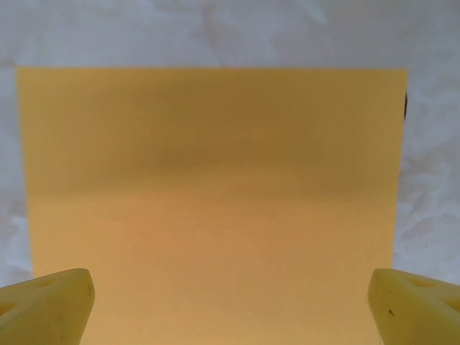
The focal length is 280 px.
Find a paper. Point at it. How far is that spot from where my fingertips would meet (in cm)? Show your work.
Where the fingertips would meet: at (232, 282), depth ≈ 9.3 cm
Paper: at (223, 199), depth ≈ 14.4 cm
Forward = object depth − fingertip depth = 14.4 − 9.3 = 5.1 cm
Right of the fingertips ≈ -0.4 cm
Down from the fingertips ≈ -2.3 cm
Distance = √(forward² + right² + down²) = √(5.1² + (-0.4)² + (-2.3)²) = 5.6 cm
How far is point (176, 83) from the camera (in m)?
0.136
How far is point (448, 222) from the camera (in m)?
0.144
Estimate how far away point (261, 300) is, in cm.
15.1
